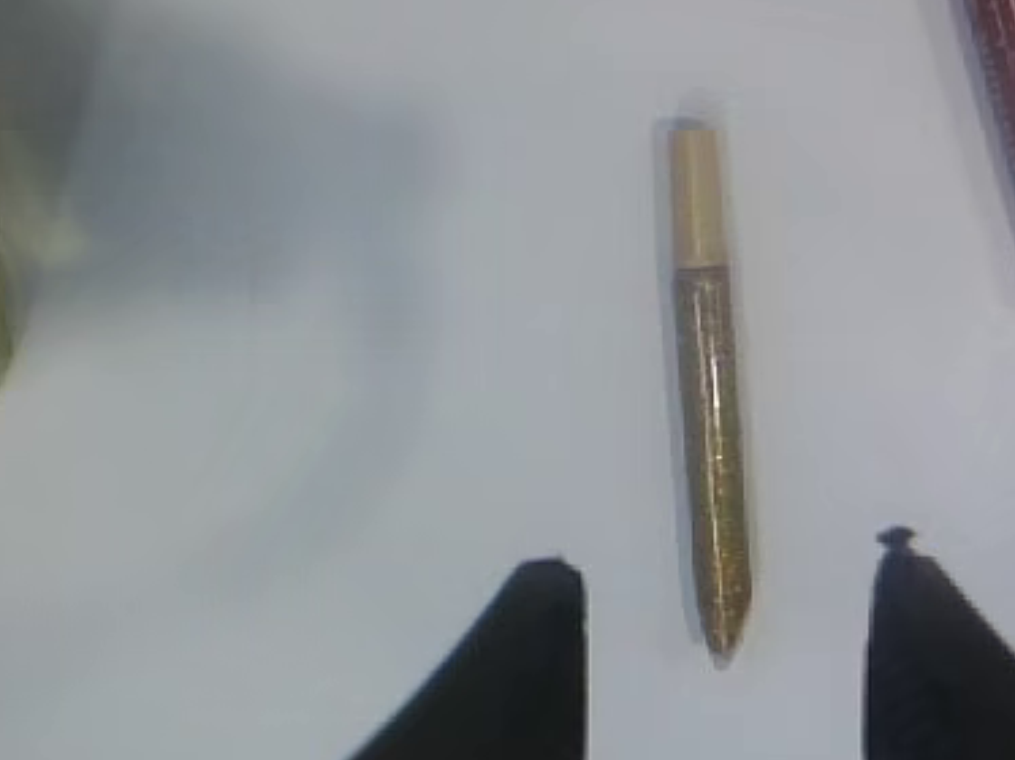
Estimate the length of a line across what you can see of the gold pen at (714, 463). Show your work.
Actual span ~ 12.8 cm
Endpoints: (689, 120), (729, 656)
Apparent span = sqrt((729 - 689)**2 + (656 - 120)**2) = 537 px
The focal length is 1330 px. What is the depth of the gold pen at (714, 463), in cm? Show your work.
Distance from the camera = focal length * actual span / apparent span = 1330 * 12.8 / 537 = 31.7 cm
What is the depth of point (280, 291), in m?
0.315
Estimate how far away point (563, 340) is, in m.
0.322
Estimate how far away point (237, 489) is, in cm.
32.1
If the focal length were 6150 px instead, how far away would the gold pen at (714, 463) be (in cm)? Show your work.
Distance from the camera = focal length * actual span / apparent span = 6150 * 12.8 / 537 = 146.6 cm
